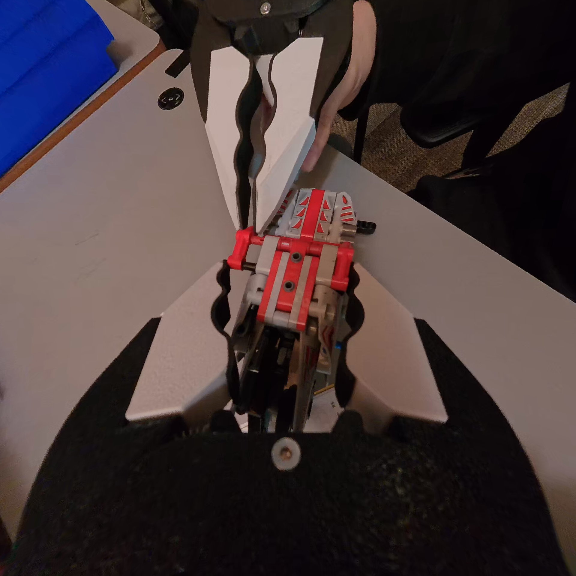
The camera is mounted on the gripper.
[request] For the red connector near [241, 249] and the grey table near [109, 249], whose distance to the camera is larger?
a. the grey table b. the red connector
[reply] a
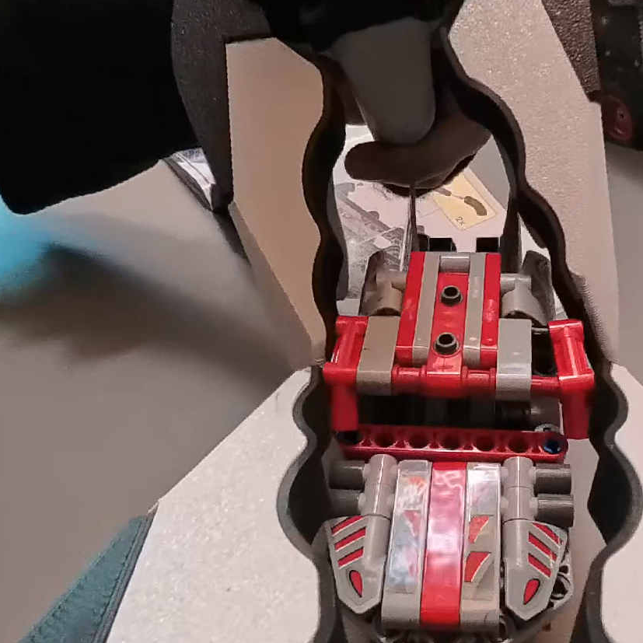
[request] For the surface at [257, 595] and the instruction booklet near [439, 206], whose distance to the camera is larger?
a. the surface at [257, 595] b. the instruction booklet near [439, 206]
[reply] b
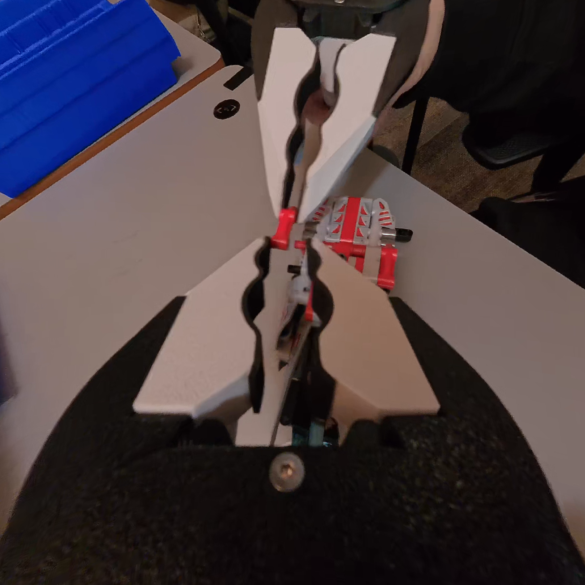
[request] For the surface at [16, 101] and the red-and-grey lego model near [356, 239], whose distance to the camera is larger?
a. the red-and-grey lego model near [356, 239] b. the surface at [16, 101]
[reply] b
